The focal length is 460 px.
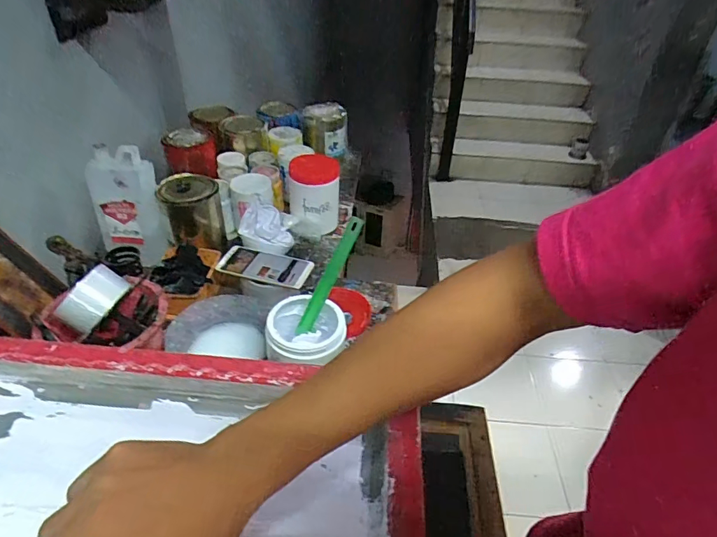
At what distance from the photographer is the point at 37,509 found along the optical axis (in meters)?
0.367

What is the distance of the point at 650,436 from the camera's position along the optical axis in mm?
257

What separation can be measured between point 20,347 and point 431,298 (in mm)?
417

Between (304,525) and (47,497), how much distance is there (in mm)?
212

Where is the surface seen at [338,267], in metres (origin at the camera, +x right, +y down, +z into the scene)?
(-0.027, -0.001, 0.607)

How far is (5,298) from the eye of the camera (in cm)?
60.9

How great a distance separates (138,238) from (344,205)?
0.430 metres

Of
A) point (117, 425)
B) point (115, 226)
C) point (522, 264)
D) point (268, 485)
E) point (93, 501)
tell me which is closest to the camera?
point (93, 501)

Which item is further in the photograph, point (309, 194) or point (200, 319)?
point (309, 194)

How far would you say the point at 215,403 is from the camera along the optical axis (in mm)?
456

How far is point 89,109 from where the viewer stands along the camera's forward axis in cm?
96.6

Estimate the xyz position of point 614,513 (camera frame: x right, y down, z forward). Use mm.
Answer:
(158, 152, 282)

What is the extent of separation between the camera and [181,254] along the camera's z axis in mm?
758

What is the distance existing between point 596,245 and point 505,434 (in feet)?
4.572

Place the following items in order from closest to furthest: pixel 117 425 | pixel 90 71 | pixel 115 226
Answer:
pixel 117 425, pixel 115 226, pixel 90 71

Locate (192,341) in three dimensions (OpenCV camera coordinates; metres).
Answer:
(-0.246, 0.108, 0.677)

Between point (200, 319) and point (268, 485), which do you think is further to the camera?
point (200, 319)

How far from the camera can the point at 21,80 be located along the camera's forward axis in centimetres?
86.4

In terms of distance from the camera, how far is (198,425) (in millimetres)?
442

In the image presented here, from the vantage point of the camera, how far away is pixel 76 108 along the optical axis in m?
0.947

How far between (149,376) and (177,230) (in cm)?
44.9

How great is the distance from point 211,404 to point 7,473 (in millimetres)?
171

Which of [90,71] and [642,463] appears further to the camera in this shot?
[90,71]
